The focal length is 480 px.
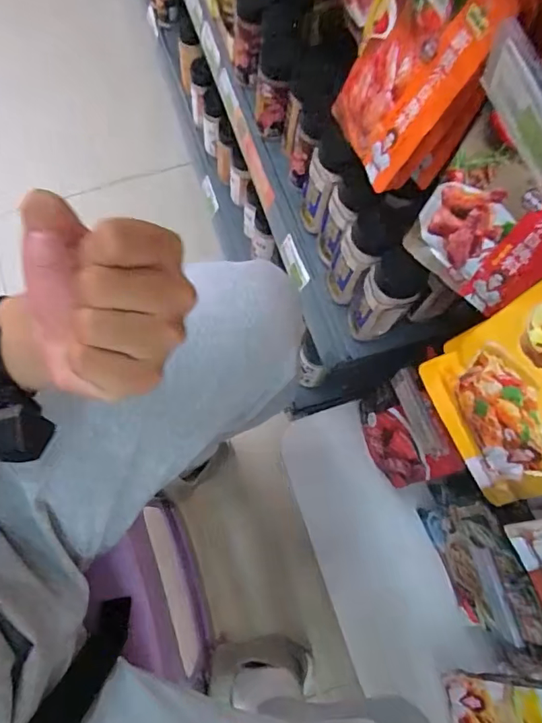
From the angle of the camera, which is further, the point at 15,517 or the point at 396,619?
the point at 396,619

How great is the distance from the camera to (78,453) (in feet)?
1.232

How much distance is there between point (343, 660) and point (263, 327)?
68.7 centimetres

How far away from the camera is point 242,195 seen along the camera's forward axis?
91.8cm

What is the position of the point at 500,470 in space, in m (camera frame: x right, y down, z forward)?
(0.210, 0.102, 0.461)

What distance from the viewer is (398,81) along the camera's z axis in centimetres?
46.7

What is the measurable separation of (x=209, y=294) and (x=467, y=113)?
0.885 feet

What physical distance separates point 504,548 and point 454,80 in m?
0.507

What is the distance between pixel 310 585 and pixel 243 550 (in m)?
0.141

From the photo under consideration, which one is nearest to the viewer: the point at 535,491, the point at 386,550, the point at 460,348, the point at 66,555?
the point at 66,555

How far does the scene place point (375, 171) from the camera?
0.520m

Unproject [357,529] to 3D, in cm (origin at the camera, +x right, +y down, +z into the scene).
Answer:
(16.1, 31.7, 90.4)

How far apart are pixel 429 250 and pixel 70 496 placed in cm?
40.6

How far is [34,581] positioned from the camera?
359mm

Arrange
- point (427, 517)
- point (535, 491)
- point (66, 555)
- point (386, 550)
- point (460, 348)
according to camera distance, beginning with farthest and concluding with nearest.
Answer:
point (386, 550), point (427, 517), point (460, 348), point (535, 491), point (66, 555)

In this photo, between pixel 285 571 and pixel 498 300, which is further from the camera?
pixel 285 571

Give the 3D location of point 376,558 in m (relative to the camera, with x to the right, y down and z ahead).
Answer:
(0.190, 0.361, 0.876)

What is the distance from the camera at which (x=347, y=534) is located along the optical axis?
2.976 ft

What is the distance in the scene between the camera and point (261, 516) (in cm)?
91.6

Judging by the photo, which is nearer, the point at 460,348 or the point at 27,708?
the point at 27,708

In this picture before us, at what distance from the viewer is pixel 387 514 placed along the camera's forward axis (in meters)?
0.889

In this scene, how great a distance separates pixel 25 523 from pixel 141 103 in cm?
132.0

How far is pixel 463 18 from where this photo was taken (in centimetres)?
41.0
